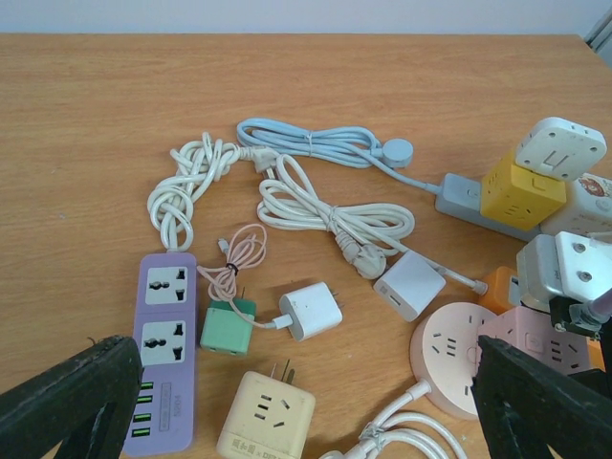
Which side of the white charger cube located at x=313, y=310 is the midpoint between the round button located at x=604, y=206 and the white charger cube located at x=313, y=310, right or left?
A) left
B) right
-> B
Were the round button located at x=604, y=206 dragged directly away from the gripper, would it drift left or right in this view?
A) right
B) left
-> A
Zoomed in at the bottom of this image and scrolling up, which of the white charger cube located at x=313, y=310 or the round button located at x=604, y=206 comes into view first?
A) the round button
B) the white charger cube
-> B
